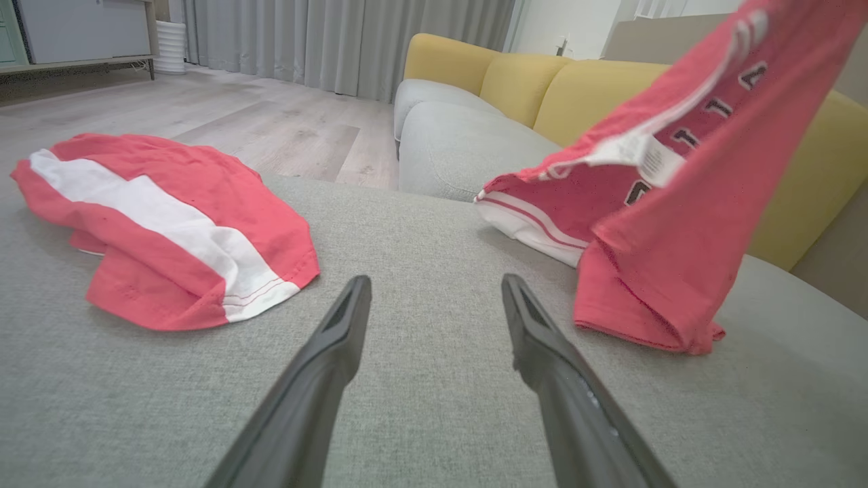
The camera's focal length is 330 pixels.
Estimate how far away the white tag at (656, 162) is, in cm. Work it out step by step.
Physical size ≈ 2.6 cm
Edge pixels: (645, 179), (667, 148)
Size in the image = sqrt((667 - 645)^2 + (179 - 148)^2) = 38 px
Distance from the camera = focal length * physical size / size in the image = 330 * 2.6 / 38 = 22.6 cm
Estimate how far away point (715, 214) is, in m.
0.223
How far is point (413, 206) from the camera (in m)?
0.385
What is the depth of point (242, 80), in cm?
281.1
